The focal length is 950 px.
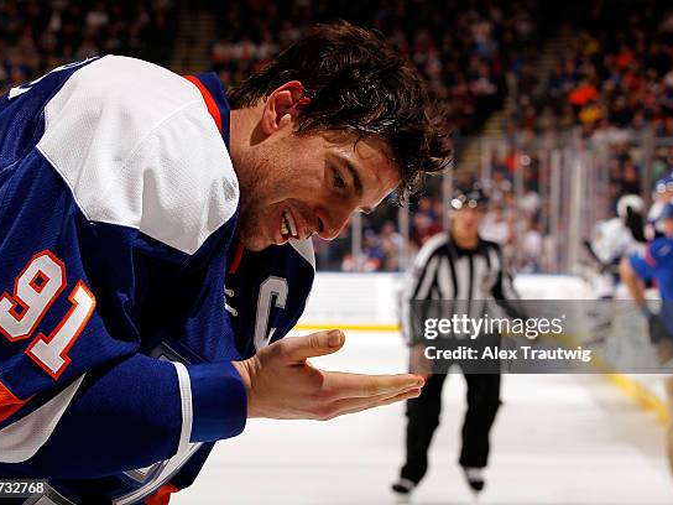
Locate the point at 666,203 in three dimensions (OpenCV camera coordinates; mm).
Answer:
(1912, -283, 5490)

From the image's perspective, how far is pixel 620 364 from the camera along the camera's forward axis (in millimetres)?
1837

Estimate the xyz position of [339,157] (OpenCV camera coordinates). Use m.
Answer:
(0.00, -0.10, 1.00)

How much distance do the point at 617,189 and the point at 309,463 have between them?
17.9 feet

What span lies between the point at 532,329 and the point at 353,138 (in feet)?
2.01

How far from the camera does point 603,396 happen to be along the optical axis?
17.5ft

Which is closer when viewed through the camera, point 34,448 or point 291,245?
point 34,448

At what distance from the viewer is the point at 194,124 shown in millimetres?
894

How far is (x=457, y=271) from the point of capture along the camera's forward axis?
4661mm

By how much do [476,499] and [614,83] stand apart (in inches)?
416

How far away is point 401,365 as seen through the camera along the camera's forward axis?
2.96m

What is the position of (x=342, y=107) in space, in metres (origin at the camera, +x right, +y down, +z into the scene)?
(0.01, -0.16, 1.02)

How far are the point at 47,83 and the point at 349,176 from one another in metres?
0.32

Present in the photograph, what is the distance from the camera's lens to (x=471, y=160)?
938cm

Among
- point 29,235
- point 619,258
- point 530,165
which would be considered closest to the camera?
point 29,235

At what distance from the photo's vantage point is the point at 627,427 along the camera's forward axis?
17.9ft

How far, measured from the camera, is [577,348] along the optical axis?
1479 millimetres

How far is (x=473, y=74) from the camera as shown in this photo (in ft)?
47.3

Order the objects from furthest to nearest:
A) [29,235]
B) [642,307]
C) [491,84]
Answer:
[491,84] → [642,307] → [29,235]

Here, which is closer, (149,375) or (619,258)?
(149,375)

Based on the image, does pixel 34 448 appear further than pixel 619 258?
No

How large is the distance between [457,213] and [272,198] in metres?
3.70

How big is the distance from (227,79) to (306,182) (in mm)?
11901
